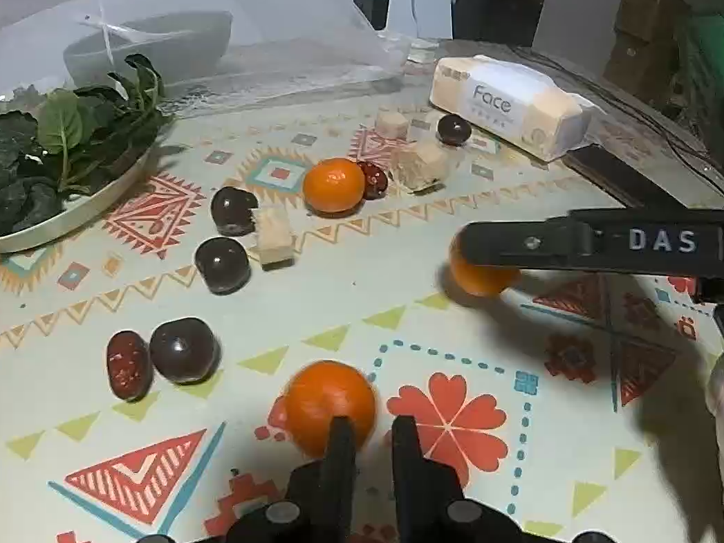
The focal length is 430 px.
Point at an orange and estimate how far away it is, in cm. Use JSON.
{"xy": [326, 391], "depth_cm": 14.2}
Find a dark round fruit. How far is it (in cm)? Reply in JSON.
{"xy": [184, 346], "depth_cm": 15.7}
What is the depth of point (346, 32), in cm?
35.7
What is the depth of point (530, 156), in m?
0.349
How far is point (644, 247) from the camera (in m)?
0.101
